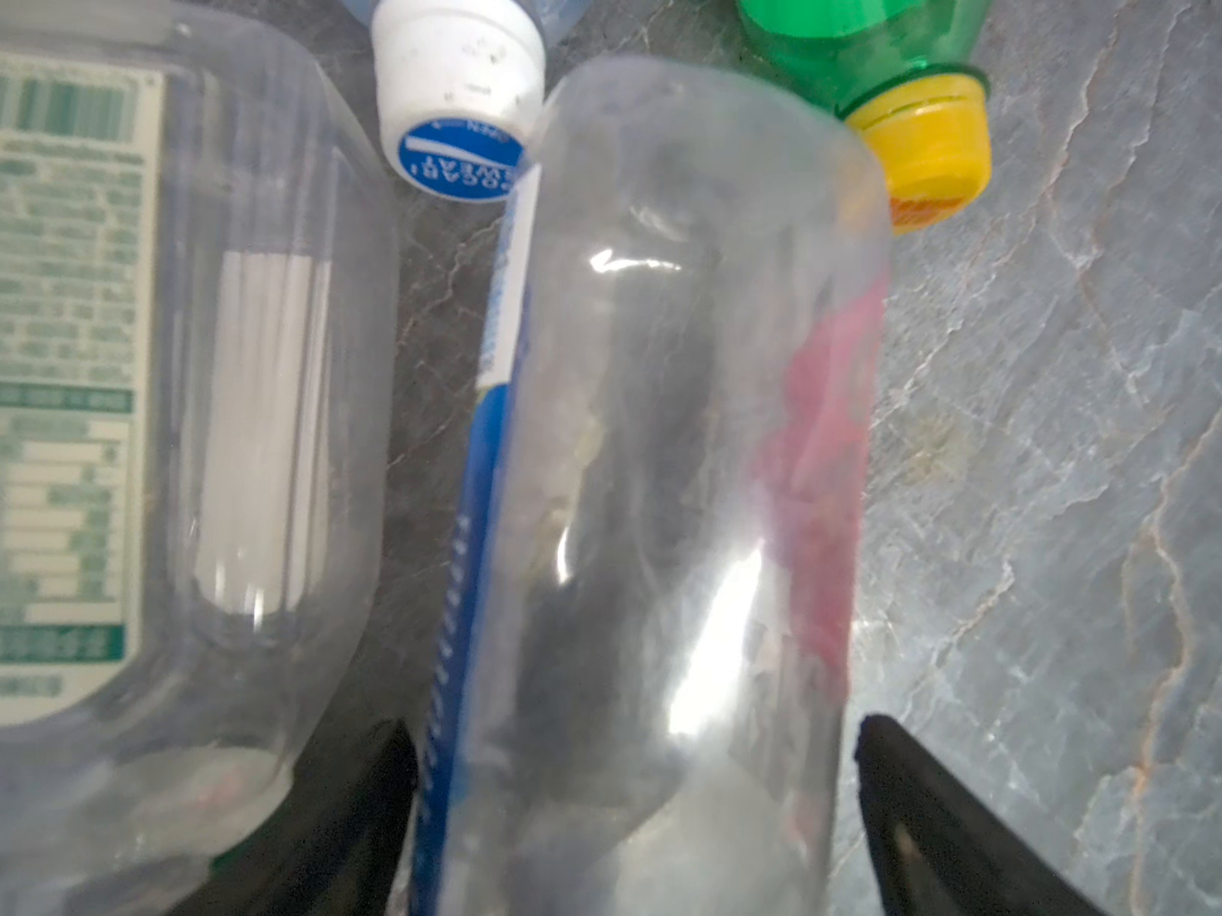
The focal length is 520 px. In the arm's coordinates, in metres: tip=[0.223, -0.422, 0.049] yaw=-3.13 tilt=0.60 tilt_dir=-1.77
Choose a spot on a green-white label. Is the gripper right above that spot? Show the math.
Green-white label: pixel (35, 361)
Going straight down, the gripper lands at: (600, 694)
Offset right in the picture ≈ -0.075 m
Offset up in the picture ≈ 0.058 m
Picture right, in the arm's axes = (cos(yaw), sin(yaw)) = (cos(-3.13), sin(-3.13)) = (-1.000, -0.012)
Picture up, in the arm's axes = (-sin(yaw), cos(yaw)) = (0.012, -1.000)
Move = offset right × picture right + offset up × picture up = -0.075 × (-1.000, -0.012) + 0.058 × (0.012, -1.000) = (0.076, -0.057) m
Goal = tip + move = (0.223, -0.422) + (0.076, -0.057) = (0.299, -0.479) m
Length of the move = √(0.076² + (-0.057)²) = 0.095 m
Lined up (within 0.02 m)? 0.095 ≥ 0.02, so no
